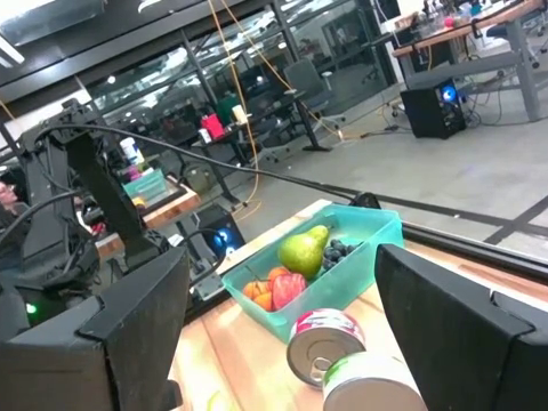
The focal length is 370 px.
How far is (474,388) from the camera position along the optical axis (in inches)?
2.74

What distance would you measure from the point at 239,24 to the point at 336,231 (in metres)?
4.54

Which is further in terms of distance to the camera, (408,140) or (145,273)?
(408,140)

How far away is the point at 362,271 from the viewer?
52.3cm

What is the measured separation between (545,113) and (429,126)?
0.85 meters

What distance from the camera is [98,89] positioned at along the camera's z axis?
4527 millimetres

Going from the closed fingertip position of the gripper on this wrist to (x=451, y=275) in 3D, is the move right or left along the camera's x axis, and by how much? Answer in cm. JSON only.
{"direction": "right", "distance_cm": 3.5}

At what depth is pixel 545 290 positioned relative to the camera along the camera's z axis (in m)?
0.41

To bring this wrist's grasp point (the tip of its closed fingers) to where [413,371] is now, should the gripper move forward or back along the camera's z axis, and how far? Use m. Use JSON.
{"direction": "back", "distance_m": 0.021}

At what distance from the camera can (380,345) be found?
439 millimetres

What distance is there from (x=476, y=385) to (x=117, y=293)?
2.76 inches

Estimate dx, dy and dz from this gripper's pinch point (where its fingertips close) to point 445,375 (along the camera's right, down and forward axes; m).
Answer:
(0.030, 0.017, -0.032)

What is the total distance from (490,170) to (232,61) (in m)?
3.30

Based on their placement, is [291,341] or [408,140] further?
[408,140]

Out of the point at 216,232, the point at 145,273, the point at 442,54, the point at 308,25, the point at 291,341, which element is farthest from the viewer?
the point at 308,25

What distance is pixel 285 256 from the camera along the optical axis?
0.63m

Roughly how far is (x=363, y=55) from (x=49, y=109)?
4.14 meters

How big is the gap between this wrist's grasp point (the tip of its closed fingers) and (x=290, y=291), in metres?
0.42

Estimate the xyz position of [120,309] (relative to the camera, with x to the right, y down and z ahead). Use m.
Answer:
(-0.028, 0.019, 0.067)

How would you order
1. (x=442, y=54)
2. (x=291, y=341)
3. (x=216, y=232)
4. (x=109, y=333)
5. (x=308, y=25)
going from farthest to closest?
1. (x=308, y=25)
2. (x=442, y=54)
3. (x=216, y=232)
4. (x=291, y=341)
5. (x=109, y=333)

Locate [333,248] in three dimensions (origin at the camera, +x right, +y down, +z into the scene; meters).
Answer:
(0.098, 0.071, 0.621)

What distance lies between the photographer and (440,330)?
3.10 inches

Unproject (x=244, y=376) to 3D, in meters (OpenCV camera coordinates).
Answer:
(-0.039, 0.224, 0.487)

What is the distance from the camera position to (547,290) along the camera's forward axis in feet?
1.34

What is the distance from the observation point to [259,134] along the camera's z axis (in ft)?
15.94

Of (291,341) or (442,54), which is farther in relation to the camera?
(442,54)

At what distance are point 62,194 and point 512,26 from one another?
10.946 ft
